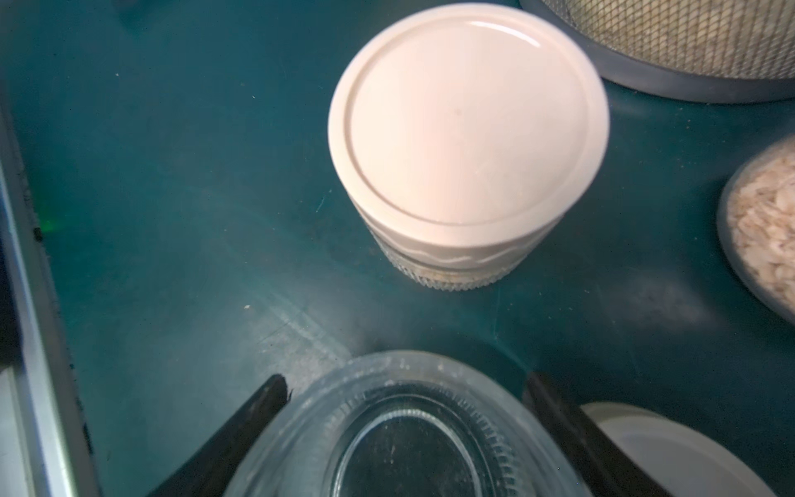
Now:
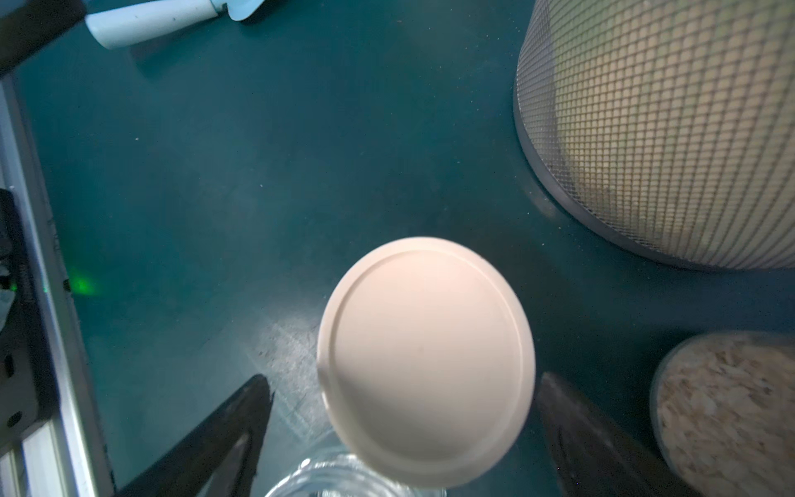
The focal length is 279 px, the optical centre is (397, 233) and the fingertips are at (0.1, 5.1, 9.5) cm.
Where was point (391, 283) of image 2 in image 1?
[412, 57]
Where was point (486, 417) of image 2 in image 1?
[550, 175]
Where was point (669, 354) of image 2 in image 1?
[732, 177]
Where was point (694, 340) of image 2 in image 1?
[762, 149]
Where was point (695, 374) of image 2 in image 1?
[772, 177]
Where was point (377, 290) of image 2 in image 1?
[395, 68]
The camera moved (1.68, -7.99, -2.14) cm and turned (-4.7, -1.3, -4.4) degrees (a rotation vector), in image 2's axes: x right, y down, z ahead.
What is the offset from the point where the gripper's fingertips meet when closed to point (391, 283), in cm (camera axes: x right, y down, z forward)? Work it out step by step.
Same point in image 1: (412, 57)
Lens distortion: small
Without the rotation = (412, 57) rotated by (4.7, 1.3, 4.4) degrees = (435, 25)
Disparity in y = 25 - 283 = -258 px
Pixels from centre = 25 - 233 = -208 px
Depth = (focal length · move down - pixels from centre · move ahead) / disparity = (279 · (-7.99) - (-208) · (-2.14)) / (-258) = (-2229.21 - 445.12) / (-258) = -2674.33 / (-258) = 10.4 cm
Right of the camera ≈ -0.2 cm
Down from the camera ≈ 1.7 cm
From the fingertips = (right, down, depth) - fingertips = (-0.2, 1.7, 10.4) - (0.1, 5.1, 9.5) = (-0.3, -3.4, 0.9) cm
Between the fingers? no
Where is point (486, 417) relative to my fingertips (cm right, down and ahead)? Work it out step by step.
Same point in image 1: (550, 175)
Lens distortion: small
Without the rotation = (550, 175) rotated by (4.7, 1.3, 4.4) degrees = (566, 162)
Disparity in y = 162 - 417 = -255 px
Pixels from centre = 162 - 233 = -71 px
Depth = (focal length · move down - pixels from centre · move ahead) / disparity = (279 · (-7.99) - (-71) · (-2.14)) / (-255) = (-2229.21 - 151.94) / (-255) = -2381.15 / (-255) = 9.3 cm
Right of the camera ≈ 3.0 cm
Down from the camera ≈ 5.8 cm
From the fingertips = (right, down, depth) - fingertips = (3.0, 5.8, 9.3) - (0.1, 5.1, 9.5) = (2.9, 0.7, -0.2) cm
Between the fingers? maybe
